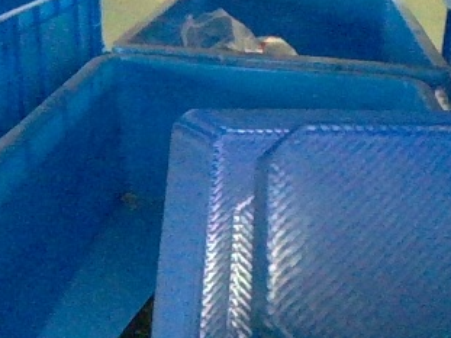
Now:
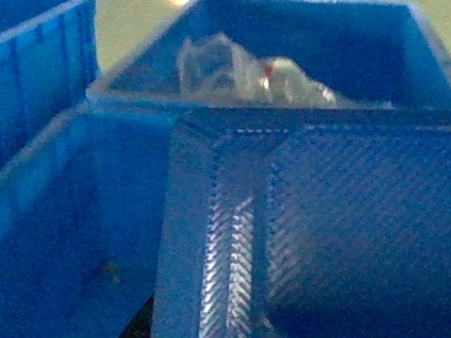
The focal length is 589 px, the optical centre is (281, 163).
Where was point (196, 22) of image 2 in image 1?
[196, 2]
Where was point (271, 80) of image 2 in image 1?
[266, 51]
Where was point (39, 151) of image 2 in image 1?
[81, 81]
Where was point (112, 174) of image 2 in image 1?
[134, 113]
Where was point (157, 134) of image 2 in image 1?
[174, 77]
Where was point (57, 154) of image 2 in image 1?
[93, 86]
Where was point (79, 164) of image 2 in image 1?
[108, 100]
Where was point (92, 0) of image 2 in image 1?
out of view
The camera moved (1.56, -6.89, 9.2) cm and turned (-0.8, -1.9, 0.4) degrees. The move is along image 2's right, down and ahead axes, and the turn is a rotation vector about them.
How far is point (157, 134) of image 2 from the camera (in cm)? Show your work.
In image 1: (174, 77)
Lens distortion: small
With the camera's turn undone = (174, 77) rotated by (0.8, 1.9, -0.4) degrees = (193, 70)
Shift in y = 70 - 134 = -64 px
Pixels from centre = 70 - 163 = -93 px
Depth = (focal length × move down - pixels from centre × move ahead) / shift = (589 × (-6.89) - (-93) × 9.2) / (-64) = (-4058.21 - (-855.6)) / (-64) = -3202.61 / (-64) = 50.0 cm
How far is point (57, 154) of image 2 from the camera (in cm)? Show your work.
In image 1: (93, 86)
Lens distortion: small
With the camera's turn undone = (93, 86) rotated by (0.8, 1.9, -0.4) degrees = (113, 80)
Shift in y = 80 - 154 = -74 px
Pixels from centre = 80 - 163 = -83 px
Depth = (focal length × move down - pixels from centre × move ahead) / shift = (589 × (-6.89) - (-83) × 9.2) / (-74) = (-4058.21 - (-763.6)) / (-74) = -3294.61 / (-74) = 44.5 cm
